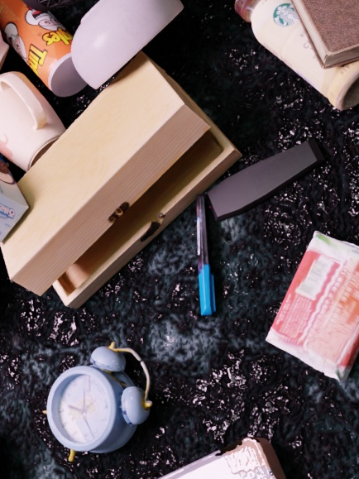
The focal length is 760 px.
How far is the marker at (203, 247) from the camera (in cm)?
76.4
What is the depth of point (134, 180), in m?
0.750
